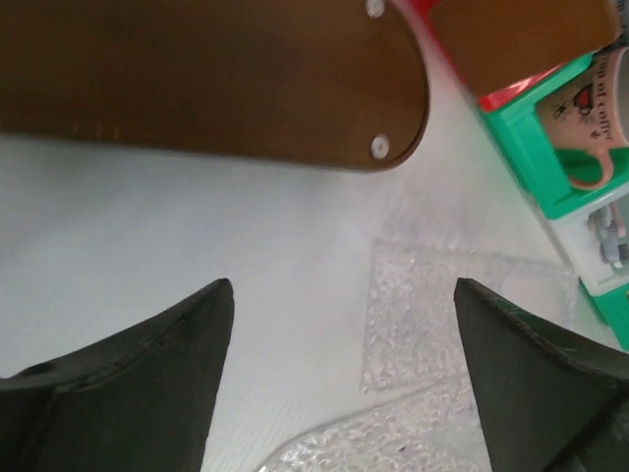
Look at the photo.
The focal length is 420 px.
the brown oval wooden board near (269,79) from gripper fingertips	9.9 centimeters
